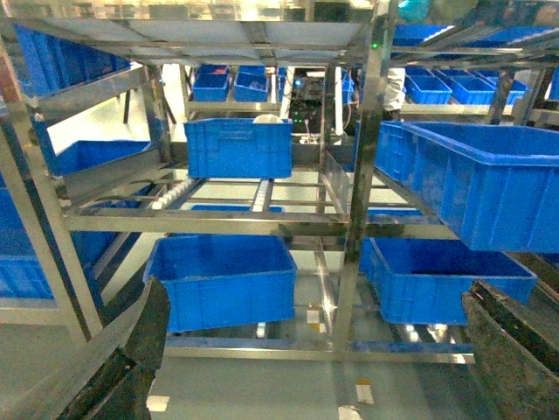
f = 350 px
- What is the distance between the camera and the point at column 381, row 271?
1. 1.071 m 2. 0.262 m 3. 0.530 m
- 1
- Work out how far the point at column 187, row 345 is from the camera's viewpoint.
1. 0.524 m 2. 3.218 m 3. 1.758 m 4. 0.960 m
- 4
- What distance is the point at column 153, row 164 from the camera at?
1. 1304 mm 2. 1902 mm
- 1
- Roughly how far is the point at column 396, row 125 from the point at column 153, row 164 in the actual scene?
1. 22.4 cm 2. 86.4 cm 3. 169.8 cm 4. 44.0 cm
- 2
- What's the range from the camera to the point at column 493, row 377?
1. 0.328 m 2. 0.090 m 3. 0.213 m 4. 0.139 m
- 2
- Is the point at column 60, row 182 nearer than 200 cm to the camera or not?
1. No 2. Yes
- 2
